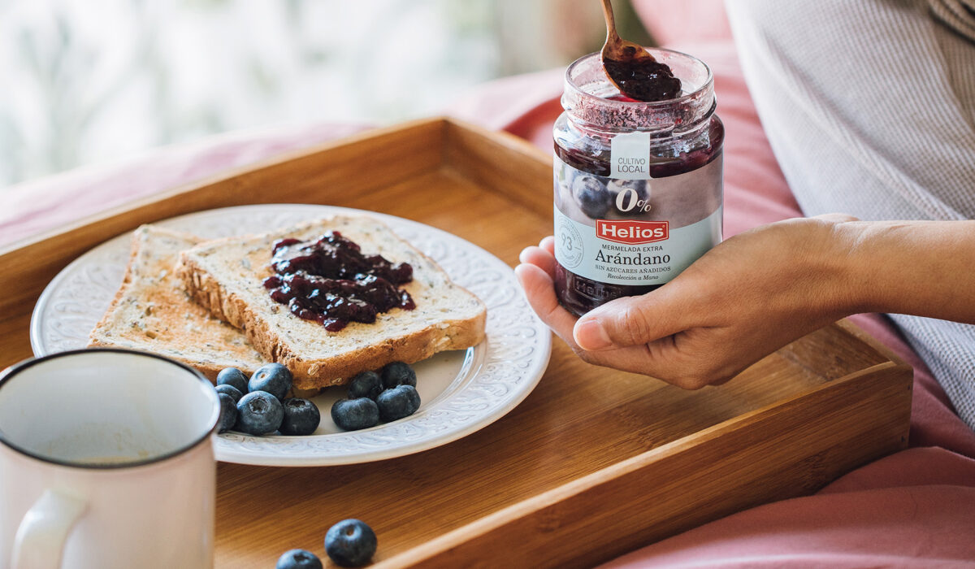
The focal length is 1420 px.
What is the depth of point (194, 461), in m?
0.448
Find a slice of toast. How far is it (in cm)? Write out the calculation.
Position in the image: (308, 339)
Endpoints: (185, 283), (483, 327)
Span in the image = √((483 − 185)² + (327 − 283)²) = 301 px
Actual span ≈ 13.5 cm
Distance = focal length × actual span ÷ span in the image = 1420 × 13.5 ÷ 301 = 63.7 cm
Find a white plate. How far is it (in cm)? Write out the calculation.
Position in the image: (439, 375)
Endpoints: (42, 294), (541, 372)
Span in the image = √((541 − 42)² + (372 − 294)²) = 505 px
Actual span ≈ 22.4 cm
Distance = focal length × actual span ÷ span in the image = 1420 × 22.4 ÷ 505 = 63.0 cm
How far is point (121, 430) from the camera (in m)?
0.477
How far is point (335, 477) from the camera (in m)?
0.559
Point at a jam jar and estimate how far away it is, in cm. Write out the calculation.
Position in the image: (633, 183)
Endpoints: (605, 301), (664, 49)
Span in the image = √((664 − 605)² + (301 − 49)²) = 259 px
Actual span ≈ 10.0 cm
Distance = focal length × actual span ÷ span in the image = 1420 × 10.0 ÷ 259 = 54.8 cm
